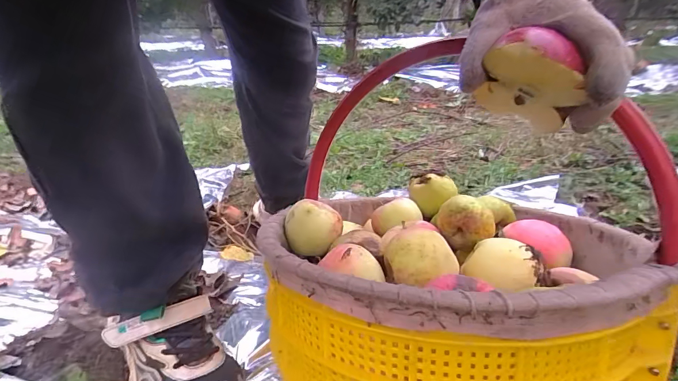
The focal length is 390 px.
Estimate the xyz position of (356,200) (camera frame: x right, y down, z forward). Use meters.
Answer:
(0.026, 0.015, 0.564)

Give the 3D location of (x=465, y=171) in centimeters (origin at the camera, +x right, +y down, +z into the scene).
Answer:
(39.6, -5.8, 121.1)

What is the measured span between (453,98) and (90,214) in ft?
7.23

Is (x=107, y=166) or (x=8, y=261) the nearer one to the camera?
(x=107, y=166)

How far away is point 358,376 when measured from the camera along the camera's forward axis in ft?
0.91

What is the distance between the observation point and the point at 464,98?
2228 millimetres

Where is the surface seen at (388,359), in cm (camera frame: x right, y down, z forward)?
(3.3, 11.4, 26.1)

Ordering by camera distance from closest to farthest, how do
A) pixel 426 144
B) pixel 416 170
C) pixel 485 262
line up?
1. pixel 485 262
2. pixel 416 170
3. pixel 426 144

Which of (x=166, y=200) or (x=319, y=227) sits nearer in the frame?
(x=166, y=200)

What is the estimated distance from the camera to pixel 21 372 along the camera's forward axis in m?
0.43

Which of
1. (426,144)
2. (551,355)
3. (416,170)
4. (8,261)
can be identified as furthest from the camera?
(426,144)

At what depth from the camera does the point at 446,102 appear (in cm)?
223.0

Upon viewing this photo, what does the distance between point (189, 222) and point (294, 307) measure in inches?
5.98

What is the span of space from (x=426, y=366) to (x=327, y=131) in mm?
321

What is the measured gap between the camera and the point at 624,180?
1037 mm

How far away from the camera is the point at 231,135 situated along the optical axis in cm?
156.8

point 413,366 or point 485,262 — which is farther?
point 485,262

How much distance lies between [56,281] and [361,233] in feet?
1.81

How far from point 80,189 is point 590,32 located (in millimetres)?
389

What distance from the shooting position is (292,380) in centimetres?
34.3

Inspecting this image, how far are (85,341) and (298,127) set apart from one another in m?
0.44

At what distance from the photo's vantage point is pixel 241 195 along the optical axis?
1159 millimetres

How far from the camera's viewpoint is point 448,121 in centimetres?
181.8
